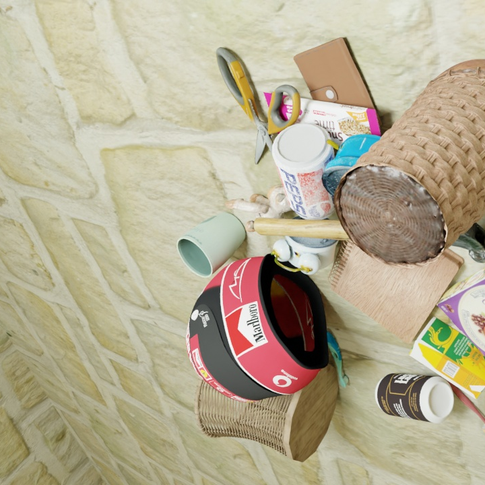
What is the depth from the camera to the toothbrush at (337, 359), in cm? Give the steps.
Edge pixels: (329, 331), (345, 387)
Physical span across the line of sight: about 11.0 cm
Span in pixels = sqrt((345 - 329)^2 + (387 - 331)^2) = 58 px
Focal length: about 620 px
Depth = focal length * physical span / span in pixels = 620 * 11.0 / 58 = 117.6 cm
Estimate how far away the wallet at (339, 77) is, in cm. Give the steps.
Edge pixels: (340, 37), (372, 108)
Physical span across the line of sight: about 10.0 cm
Span in pixels = sqrt((372 - 340)^2 + (108 - 37)^2) = 78 px
Depth = focal length * physical span / span in pixels = 620 * 10.0 / 78 = 79.5 cm
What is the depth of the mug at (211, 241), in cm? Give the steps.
Edge pixels: (185, 265), (238, 218)
Physical span across the line of sight: about 12.6 cm
Span in pixels = sqrt((238 - 185)^2 + (265 - 218)^2) = 71 px
Depth = focal length * physical span / span in pixels = 620 * 12.6 / 71 = 110.0 cm
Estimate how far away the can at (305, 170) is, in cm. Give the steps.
Edge pixels: (293, 124), (326, 218)
Physical span across the line of sight: about 13.6 cm
Span in pixels = sqrt((326 - 293)^2 + (218 - 124)^2) = 100 px
Depth = focal length * physical span / span in pixels = 620 * 13.6 / 100 = 84.3 cm
